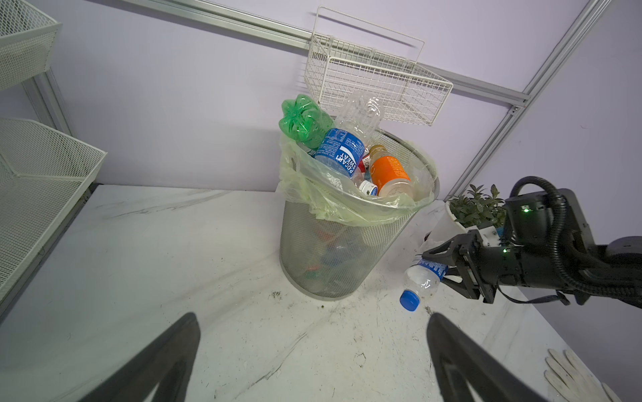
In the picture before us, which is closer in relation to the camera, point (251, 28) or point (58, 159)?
point (58, 159)

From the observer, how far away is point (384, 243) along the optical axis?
14.45 inches

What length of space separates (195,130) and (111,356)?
1.429 feet

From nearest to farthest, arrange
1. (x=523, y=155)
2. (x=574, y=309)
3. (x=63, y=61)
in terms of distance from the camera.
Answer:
(x=63, y=61) → (x=574, y=309) → (x=523, y=155)

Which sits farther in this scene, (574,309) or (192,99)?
(574,309)

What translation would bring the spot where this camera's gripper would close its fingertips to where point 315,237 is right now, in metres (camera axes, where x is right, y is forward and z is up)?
(0.002, 0.280, -0.011)

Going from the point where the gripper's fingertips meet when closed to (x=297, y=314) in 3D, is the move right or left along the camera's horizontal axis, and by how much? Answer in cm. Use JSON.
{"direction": "left", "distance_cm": 3.4}

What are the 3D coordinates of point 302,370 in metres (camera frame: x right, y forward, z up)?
(-0.021, 0.383, -0.274)

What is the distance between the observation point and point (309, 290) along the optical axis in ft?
1.540

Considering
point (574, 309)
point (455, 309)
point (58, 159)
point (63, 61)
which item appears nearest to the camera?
point (58, 159)

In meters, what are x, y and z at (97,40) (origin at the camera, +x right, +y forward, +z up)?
(-0.403, 0.417, 0.273)

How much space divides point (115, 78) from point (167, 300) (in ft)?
1.402

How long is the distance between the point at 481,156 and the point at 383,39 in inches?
22.52

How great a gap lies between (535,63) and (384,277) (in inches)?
27.96

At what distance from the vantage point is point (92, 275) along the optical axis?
0.410 metres

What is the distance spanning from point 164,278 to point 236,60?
1.443 feet

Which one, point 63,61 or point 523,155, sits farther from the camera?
point 523,155

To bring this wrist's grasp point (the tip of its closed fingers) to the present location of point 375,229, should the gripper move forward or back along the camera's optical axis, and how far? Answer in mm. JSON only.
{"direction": "forward", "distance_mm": 239}

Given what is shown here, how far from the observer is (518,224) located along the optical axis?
321 millimetres

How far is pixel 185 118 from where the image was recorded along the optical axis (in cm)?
53.4

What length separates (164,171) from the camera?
1.986 feet

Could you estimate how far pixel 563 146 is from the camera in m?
0.626

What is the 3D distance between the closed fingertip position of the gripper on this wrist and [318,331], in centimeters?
38.9

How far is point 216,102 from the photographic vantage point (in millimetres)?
526

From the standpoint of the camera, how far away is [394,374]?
41.2cm

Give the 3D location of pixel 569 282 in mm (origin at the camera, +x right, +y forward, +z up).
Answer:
(319, 282, -99)

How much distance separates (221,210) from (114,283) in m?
0.246
